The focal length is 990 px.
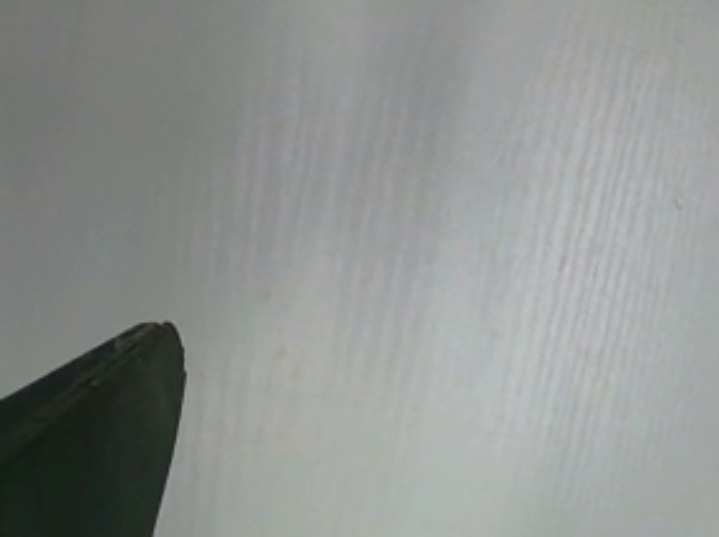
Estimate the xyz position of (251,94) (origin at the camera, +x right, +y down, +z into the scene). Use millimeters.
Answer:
(-30, -49, 275)

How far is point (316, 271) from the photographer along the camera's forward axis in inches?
11.44

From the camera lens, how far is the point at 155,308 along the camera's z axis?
11.31 inches

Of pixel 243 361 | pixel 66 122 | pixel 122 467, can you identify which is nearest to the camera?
pixel 122 467

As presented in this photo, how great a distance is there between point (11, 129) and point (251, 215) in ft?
0.221

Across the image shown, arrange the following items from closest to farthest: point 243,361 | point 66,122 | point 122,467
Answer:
point 122,467 < point 66,122 < point 243,361

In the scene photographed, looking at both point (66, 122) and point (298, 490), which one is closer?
point (66, 122)

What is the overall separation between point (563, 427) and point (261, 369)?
0.323ft

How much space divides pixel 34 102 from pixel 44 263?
44mm

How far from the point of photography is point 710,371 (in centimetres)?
31.8

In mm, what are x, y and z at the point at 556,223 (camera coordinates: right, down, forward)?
(60, -14, 297)

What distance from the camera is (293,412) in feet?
0.987

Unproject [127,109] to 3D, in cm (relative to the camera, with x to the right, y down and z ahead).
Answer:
(-6.3, -4.3, 27.2)

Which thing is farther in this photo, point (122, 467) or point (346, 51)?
point (346, 51)

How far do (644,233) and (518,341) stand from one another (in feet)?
0.171

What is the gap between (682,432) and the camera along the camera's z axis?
0.322m

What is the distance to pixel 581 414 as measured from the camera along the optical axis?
315mm

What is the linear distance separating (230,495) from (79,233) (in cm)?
9.1

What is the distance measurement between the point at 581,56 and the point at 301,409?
0.134 m

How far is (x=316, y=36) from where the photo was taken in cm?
27.4

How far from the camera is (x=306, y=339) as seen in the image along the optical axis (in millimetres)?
295

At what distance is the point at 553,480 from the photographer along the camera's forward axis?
319 millimetres

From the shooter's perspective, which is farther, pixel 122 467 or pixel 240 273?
pixel 240 273
